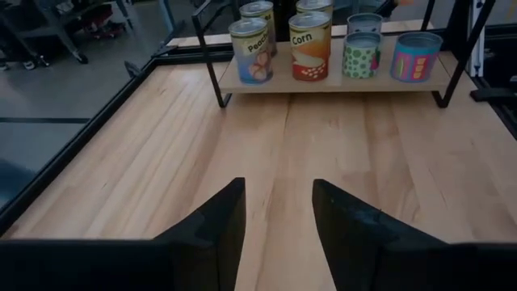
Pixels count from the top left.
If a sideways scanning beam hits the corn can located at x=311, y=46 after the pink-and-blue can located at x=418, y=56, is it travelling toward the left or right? left
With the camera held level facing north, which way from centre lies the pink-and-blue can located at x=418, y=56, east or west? east
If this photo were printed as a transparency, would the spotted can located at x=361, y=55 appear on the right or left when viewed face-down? left
